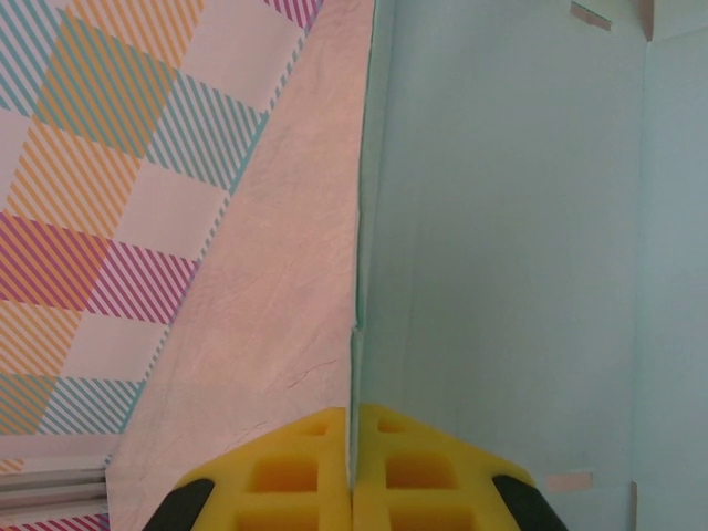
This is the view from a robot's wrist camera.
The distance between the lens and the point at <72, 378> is 48 cm.
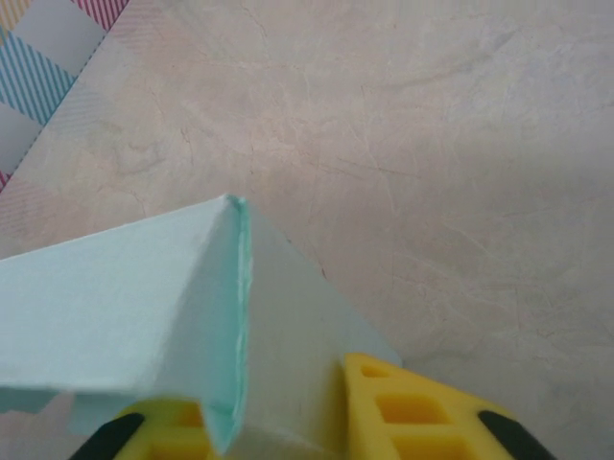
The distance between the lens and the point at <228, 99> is 28 cm.
